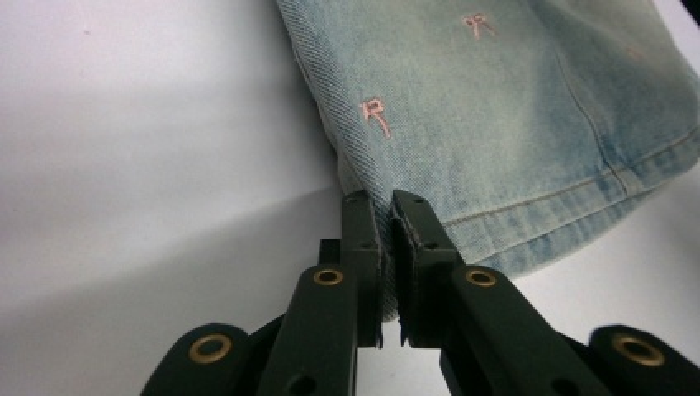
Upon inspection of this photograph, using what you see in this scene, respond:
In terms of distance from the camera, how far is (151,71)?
11.4cm

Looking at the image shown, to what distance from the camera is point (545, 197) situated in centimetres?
17.7

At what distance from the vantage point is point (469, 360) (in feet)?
0.22

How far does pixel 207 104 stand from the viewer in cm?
11.8

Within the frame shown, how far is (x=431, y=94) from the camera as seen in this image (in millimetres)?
165

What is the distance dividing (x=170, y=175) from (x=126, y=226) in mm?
19

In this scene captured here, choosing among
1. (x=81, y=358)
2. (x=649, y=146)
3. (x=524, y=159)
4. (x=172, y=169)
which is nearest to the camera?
(x=81, y=358)

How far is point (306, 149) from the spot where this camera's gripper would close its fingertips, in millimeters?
38

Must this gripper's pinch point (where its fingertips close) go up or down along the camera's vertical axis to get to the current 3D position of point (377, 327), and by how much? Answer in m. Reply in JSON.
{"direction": "down", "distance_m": 0.022}

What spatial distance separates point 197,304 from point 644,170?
25.5cm

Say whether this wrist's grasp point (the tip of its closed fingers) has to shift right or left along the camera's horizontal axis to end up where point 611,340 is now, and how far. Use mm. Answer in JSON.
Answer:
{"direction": "right", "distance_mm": 32}

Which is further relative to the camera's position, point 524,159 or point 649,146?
point 649,146

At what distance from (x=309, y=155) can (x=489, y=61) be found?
0.412 feet

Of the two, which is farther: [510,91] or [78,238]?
[510,91]

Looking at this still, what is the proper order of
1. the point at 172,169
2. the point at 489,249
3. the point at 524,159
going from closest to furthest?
the point at 172,169 < the point at 489,249 < the point at 524,159

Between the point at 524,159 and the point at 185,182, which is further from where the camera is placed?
the point at 524,159

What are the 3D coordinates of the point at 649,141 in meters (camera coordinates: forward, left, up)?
(0.220, -0.187, 0.035)

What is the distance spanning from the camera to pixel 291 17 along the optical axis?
122 millimetres

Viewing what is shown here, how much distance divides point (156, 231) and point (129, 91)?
0.149ft

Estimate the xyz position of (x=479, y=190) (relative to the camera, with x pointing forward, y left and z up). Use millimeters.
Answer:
(157, -58, 3)

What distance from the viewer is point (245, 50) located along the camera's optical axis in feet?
0.43

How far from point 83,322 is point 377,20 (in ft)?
0.52

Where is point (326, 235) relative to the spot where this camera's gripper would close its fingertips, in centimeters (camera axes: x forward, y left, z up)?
(0.8, 1.8, -0.6)

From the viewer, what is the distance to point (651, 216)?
21.9 centimetres

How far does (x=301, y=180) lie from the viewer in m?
0.12

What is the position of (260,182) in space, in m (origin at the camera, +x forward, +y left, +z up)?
(0.117, 0.029, 0.005)

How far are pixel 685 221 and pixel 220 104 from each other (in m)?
0.30
